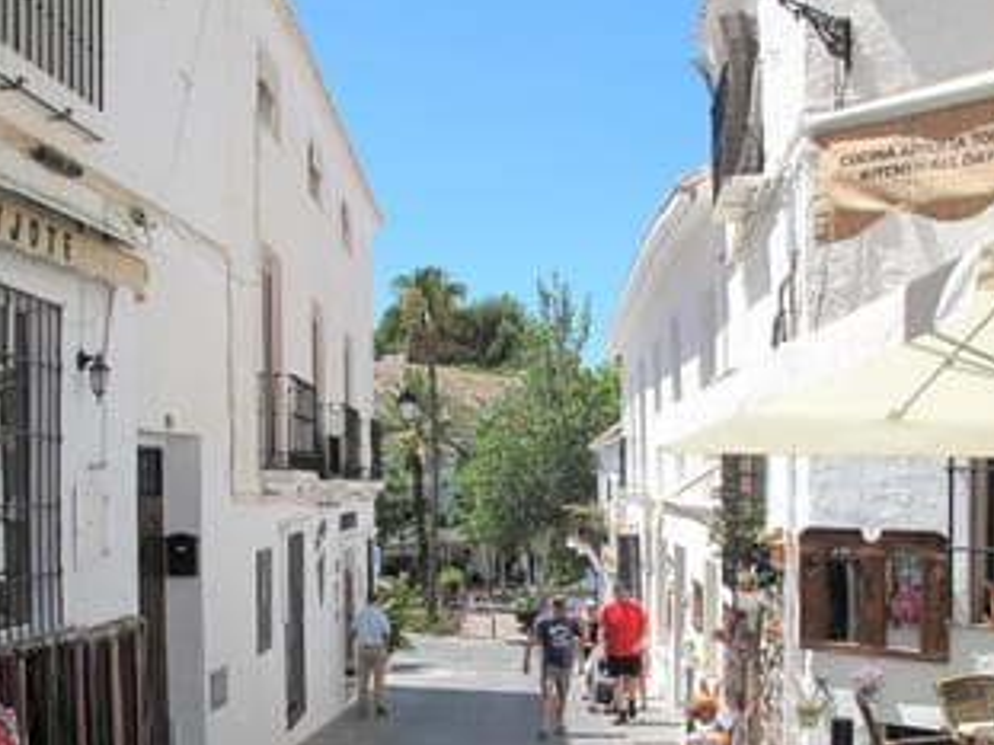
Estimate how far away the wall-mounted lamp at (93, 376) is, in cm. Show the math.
Edges: (77, 350), (105, 395)
Real size ≈ 34.6 cm
Apparent size = √((105 - 77)² + (395 - 350)²) = 53 px
Focal length ≈ 1440 px
Depth = focal length × real size / apparent size = 1440 × 34.6 / 53 = 940.1 cm
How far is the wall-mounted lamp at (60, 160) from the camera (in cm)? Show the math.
Edges: (32, 146), (82, 176)
Real size ≈ 34.6 cm
Apparent size = √((82 - 32)² + (176 - 146)²) = 58 px
Depth = focal length × real size / apparent size = 1440 × 34.6 / 58 = 859.0 cm
